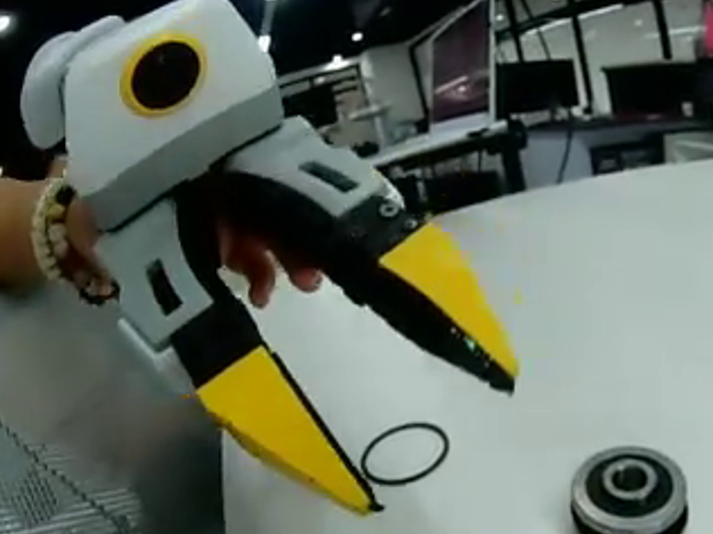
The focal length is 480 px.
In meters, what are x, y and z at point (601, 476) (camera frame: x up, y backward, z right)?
(-0.072, -0.139, 0.085)

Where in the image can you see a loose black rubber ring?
(409,454)

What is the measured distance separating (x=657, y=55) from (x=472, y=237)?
3.215 metres

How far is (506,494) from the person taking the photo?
16.8 centimetres

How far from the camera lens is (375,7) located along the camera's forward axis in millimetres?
909

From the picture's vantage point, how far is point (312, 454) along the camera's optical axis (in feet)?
0.326

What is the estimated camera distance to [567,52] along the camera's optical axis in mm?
3464

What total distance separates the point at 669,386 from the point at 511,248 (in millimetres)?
274

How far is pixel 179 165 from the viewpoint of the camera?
153mm

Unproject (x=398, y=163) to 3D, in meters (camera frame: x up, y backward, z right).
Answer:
(0.164, -0.741, 0.058)

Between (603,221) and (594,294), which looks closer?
(594,294)

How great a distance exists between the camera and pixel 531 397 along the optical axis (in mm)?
223

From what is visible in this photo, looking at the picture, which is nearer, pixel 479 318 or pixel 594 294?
pixel 479 318

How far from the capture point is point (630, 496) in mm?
121

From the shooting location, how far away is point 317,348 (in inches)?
14.60

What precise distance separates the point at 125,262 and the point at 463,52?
812 millimetres

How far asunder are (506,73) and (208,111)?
2548mm

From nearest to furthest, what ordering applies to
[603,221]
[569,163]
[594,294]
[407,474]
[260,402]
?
[260,402]
[407,474]
[594,294]
[603,221]
[569,163]
